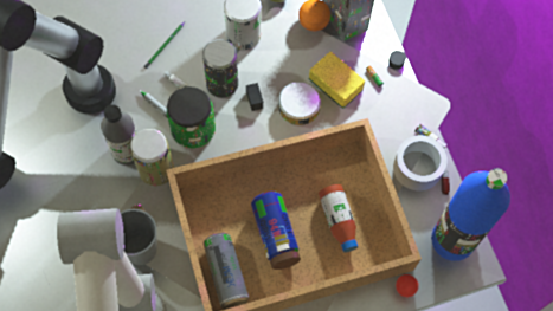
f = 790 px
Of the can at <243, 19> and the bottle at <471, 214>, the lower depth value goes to the bottle.
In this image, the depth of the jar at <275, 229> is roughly 1.45 metres.
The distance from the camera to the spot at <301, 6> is 1.68 metres.
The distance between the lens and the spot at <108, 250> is 0.99 metres.
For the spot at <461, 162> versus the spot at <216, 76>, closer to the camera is the spot at <216, 76>.
